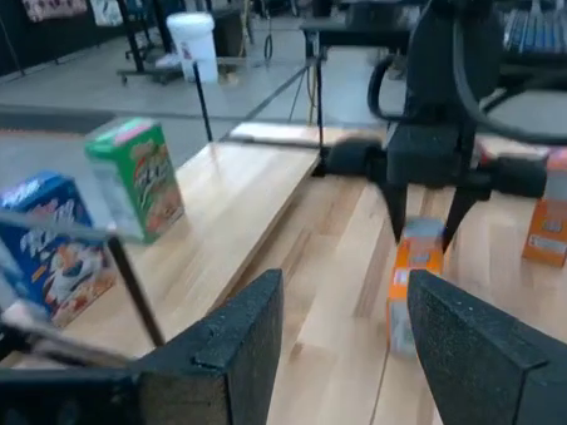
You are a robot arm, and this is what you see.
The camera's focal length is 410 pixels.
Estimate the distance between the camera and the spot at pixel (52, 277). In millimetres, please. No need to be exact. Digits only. 359
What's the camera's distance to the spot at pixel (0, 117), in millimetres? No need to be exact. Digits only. 3781
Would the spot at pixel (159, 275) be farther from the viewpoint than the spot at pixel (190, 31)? no
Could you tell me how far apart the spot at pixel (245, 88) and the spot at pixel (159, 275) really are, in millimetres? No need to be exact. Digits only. 3655
